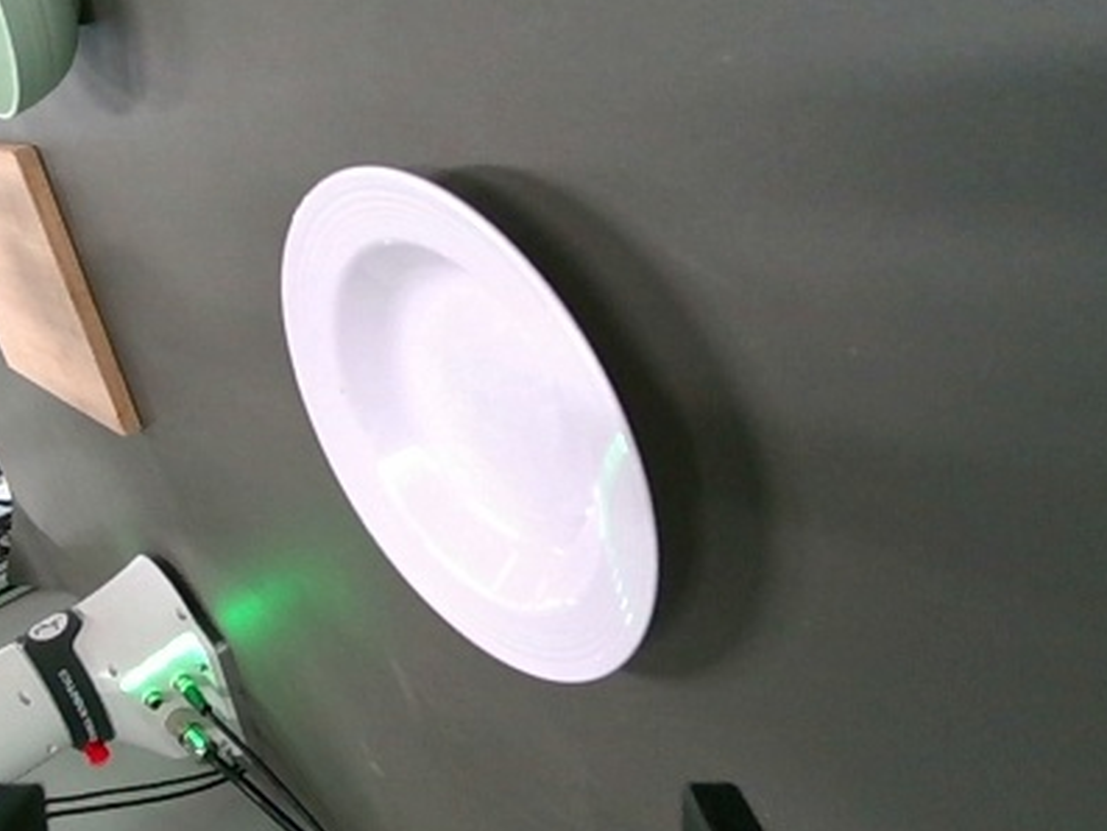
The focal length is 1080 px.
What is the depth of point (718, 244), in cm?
31.7
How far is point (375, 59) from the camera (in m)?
0.41
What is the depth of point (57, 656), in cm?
95.4
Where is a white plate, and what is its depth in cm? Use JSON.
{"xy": [469, 422], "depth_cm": 45.1}
